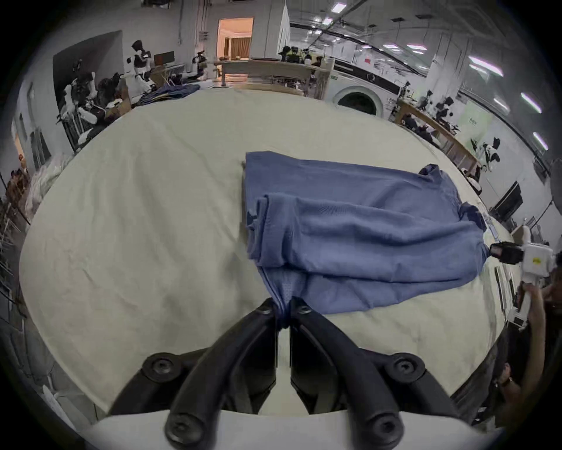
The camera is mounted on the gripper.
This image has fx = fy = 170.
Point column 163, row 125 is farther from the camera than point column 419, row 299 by 17.5cm.
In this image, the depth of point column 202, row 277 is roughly 14.5cm.
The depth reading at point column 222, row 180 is 22.3cm.
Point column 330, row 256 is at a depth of 14.8cm.
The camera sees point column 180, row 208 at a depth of 18.6cm.
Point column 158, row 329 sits 10.8cm from the camera.
